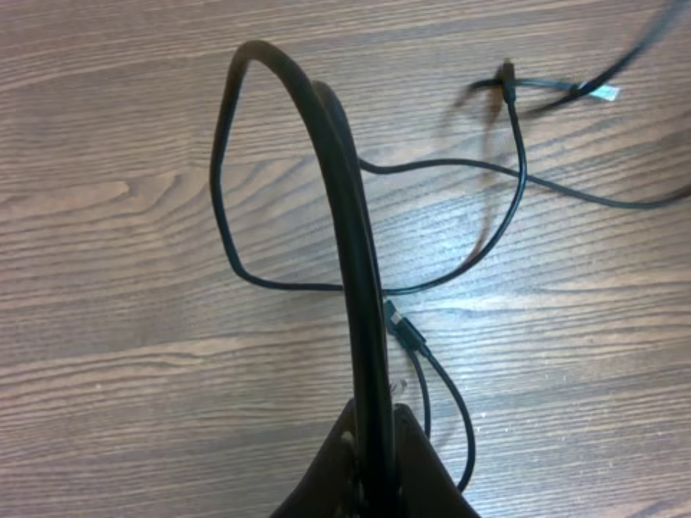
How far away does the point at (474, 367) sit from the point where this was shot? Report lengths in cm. 32.9 centimetres
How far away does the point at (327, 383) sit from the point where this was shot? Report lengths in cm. 33.5 centimetres
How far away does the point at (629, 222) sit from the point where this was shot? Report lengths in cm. 33.1 centimetres
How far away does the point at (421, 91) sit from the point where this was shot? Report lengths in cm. 35.1 centimetres
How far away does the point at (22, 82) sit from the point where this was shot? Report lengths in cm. 37.1 centimetres
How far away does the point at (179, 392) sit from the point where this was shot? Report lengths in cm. 34.1 centimetres
